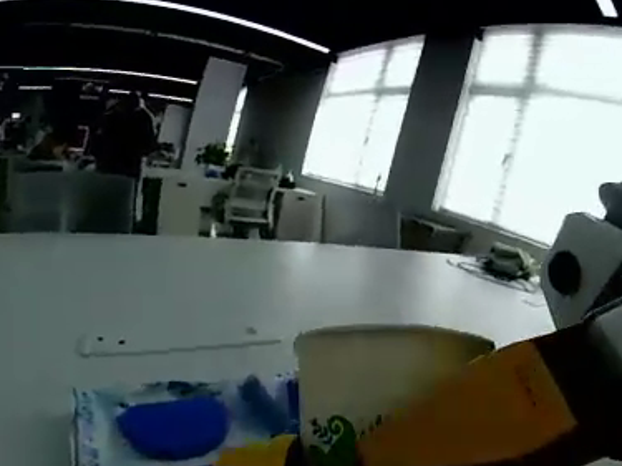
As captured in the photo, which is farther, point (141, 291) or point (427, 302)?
point (427, 302)

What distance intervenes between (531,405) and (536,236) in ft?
8.110

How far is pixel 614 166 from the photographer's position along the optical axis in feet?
5.165

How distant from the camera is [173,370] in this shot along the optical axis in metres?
0.373

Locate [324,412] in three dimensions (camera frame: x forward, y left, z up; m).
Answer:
(0.087, -0.002, -0.048)

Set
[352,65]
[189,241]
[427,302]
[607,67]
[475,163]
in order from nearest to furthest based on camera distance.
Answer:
[427,302] → [189,241] → [607,67] → [475,163] → [352,65]

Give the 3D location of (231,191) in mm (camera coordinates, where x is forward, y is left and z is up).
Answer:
(3209, 749, 394)

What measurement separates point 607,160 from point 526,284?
126.3cm

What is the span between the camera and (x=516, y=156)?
222.4 cm

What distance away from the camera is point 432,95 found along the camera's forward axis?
114.85 inches

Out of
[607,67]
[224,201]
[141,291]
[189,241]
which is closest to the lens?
[141,291]

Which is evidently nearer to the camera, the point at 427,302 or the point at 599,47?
the point at 427,302

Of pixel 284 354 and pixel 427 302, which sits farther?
pixel 427 302

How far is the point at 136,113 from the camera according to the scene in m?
2.296

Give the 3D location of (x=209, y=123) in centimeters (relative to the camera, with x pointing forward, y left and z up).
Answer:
(541.4, 171.0, 179.7)

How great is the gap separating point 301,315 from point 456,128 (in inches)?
103.52

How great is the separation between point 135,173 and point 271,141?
130.82 inches

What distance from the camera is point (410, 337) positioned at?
8.6 centimetres

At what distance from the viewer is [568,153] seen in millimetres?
1874

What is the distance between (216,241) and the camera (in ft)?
3.249

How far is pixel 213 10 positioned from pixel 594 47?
3.758 metres

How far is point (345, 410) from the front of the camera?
0.083m

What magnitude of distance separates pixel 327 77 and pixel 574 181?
357.2 cm
